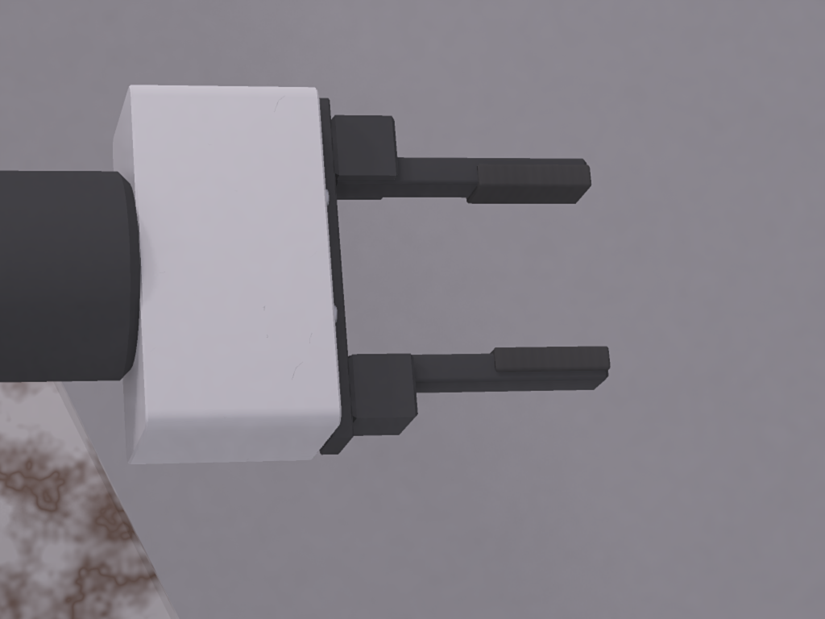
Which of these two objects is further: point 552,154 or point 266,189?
point 552,154

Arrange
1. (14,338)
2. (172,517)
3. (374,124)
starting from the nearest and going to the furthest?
(14,338) → (374,124) → (172,517)

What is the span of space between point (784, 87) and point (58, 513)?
0.983 meters

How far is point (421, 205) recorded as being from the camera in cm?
166.0

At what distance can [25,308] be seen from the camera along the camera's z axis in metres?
0.634

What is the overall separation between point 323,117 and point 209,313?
7.4 centimetres

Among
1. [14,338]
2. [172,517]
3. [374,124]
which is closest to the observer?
[14,338]

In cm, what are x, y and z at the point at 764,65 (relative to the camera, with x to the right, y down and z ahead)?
(24.8, -17.2, 168.7)

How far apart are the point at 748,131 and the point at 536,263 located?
7.01 inches

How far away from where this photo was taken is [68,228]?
25.12 inches

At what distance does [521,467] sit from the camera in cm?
160.6

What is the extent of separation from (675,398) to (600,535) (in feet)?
0.354

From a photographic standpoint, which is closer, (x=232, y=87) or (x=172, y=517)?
(x=232, y=87)

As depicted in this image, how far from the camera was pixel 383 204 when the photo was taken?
1660 millimetres

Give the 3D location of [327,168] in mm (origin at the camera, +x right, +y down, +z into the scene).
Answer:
(-24, -40, 680)

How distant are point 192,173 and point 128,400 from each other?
0.067 metres

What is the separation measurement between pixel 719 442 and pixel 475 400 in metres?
0.167

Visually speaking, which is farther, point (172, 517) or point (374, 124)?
point (172, 517)

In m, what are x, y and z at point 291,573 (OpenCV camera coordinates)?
(-0.080, 0.175, 1.587)

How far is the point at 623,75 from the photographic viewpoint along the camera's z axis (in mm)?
1685

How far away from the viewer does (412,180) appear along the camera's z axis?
689 mm

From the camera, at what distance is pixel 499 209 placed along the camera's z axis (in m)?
1.658

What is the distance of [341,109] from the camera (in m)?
1.680
